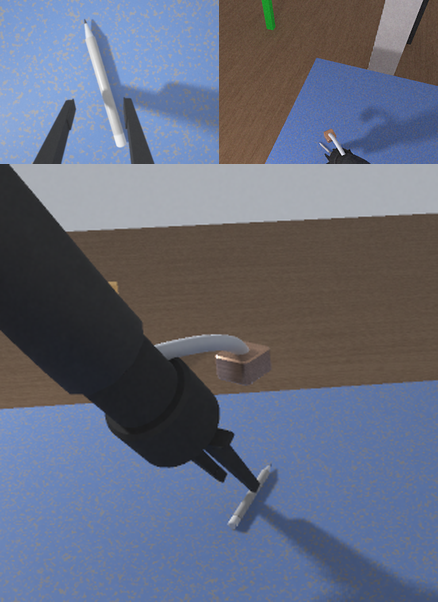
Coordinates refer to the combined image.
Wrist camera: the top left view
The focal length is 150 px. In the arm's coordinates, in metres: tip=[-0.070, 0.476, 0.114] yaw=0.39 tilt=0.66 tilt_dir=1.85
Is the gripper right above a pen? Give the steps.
Pen: at (105, 87)
Where the gripper would land if it went straight down: (99, 100)
Offset right in the picture ≈ 0.005 m
Offset up in the picture ≈ 0.011 m
Picture right, in the arm's axes = (cos(yaw), sin(yaw)) = (cos(0.39), sin(0.39)) = (0.925, 0.380)
Picture up, in the arm's axes = (-sin(yaw), cos(yaw)) = (-0.380, 0.925)
Move = offset right * picture right + offset up * picture up = 0.005 * (0.925, 0.380) + 0.011 * (-0.380, 0.925) = (0.000, 0.012) m
Goal = tip + move = (-0.070, 0.476) + (0.000, 0.012) = (-0.070, 0.488) m
Length of the move = sqrt(0.000^2 + 0.012^2) = 0.012 m
Lined up (within 0.02 m)? 0.012 < 0.02, so yes
